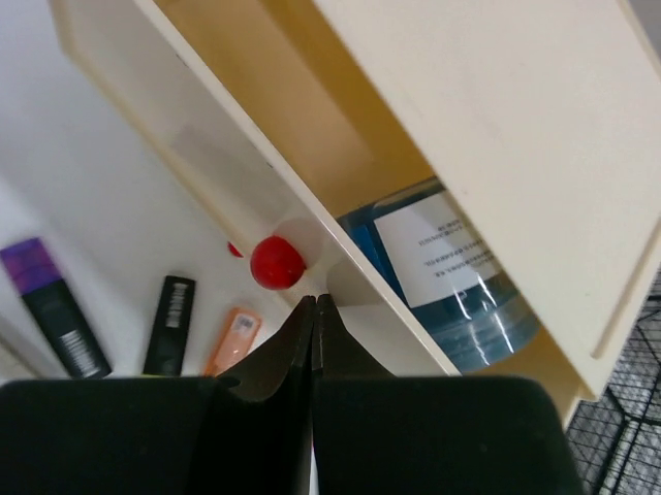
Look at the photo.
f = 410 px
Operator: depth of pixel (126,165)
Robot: I'd say 0.308 m.
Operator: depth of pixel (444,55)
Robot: I'd say 0.139 m.
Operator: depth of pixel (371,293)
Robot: I'd say 0.124 m.
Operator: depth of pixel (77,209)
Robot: I'd say 0.289 m.
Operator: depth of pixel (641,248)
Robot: I'd say 0.178 m.
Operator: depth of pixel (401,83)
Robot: I'd say 0.128 m.
